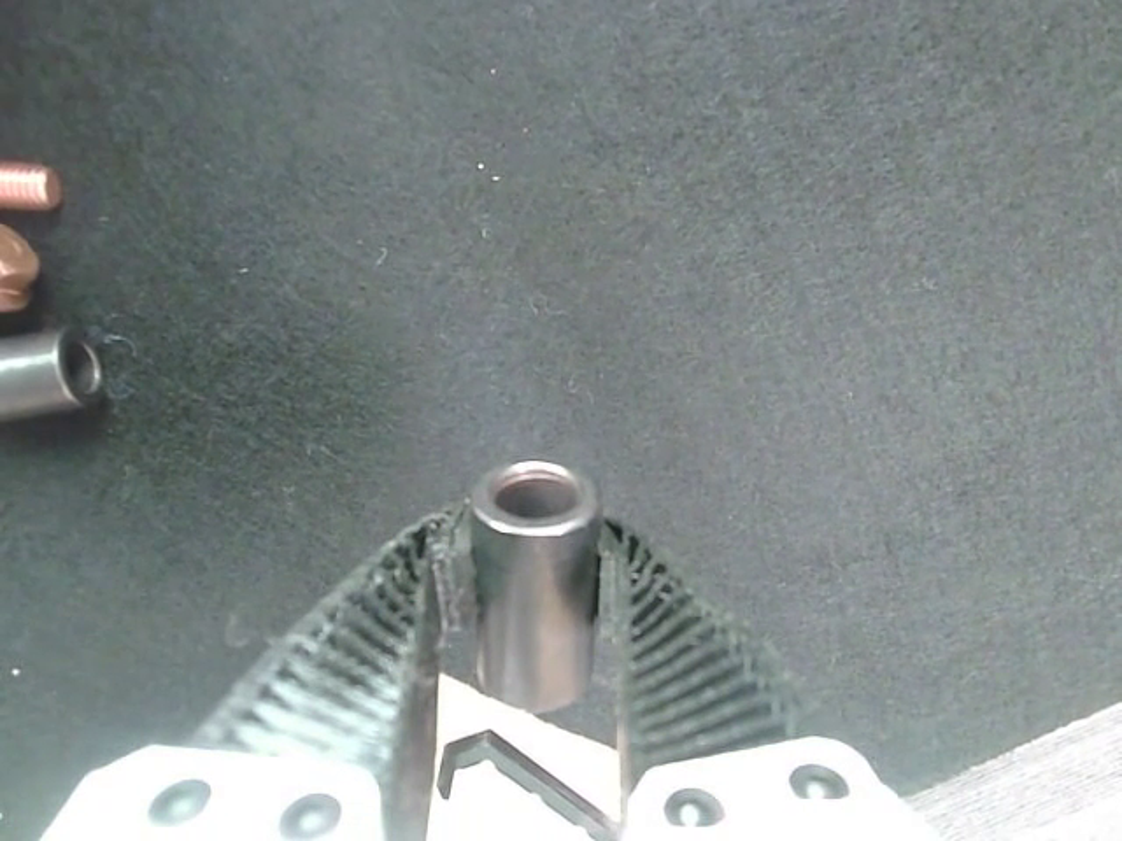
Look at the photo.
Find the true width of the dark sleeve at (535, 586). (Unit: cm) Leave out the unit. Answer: 1.8
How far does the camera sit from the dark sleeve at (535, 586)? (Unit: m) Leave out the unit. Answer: 0.118
